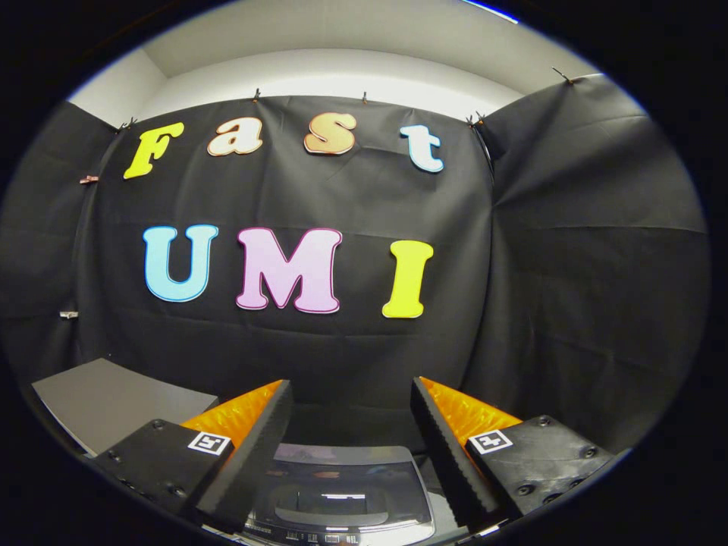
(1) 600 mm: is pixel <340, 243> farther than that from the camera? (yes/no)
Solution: yes
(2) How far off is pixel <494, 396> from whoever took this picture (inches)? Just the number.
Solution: 27.7
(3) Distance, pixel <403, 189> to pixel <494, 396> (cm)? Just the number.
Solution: 93.8
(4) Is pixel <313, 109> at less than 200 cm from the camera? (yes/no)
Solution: yes
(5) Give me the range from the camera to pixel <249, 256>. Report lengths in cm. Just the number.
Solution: 76.9
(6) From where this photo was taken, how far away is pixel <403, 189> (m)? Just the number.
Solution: 0.869
